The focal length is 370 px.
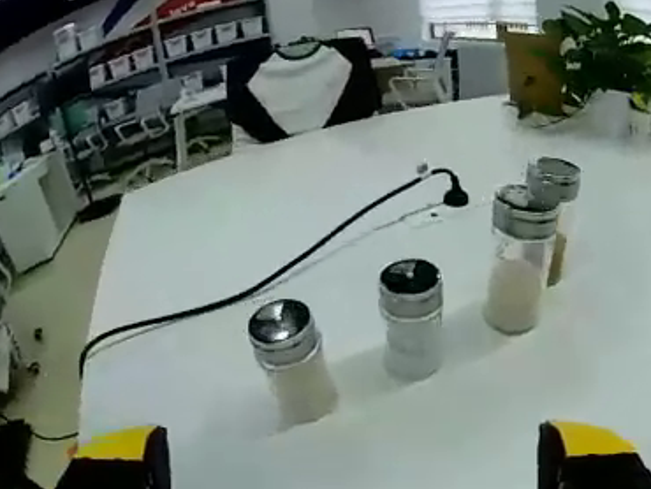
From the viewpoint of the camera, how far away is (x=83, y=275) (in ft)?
7.122

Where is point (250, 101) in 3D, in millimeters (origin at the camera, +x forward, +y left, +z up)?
(1061, 233, 439)

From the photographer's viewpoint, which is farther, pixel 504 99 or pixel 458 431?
pixel 504 99

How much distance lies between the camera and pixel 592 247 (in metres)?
0.372

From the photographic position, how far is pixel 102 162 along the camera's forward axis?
12.263 feet

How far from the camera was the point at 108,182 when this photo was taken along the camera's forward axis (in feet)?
12.431

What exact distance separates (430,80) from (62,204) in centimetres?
342.5

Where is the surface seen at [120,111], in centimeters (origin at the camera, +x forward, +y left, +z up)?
(399.4, 263.2, 171.2)

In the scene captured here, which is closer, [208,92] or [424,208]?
[424,208]

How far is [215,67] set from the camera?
417.7 centimetres

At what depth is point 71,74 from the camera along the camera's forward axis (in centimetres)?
250.9

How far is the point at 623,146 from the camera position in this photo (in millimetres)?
656

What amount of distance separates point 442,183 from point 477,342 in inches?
13.57

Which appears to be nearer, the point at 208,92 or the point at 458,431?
the point at 458,431

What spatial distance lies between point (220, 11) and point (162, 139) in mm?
1874

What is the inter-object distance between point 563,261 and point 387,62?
2931 millimetres

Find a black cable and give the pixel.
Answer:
(245, 292)

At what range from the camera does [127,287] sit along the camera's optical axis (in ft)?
1.542
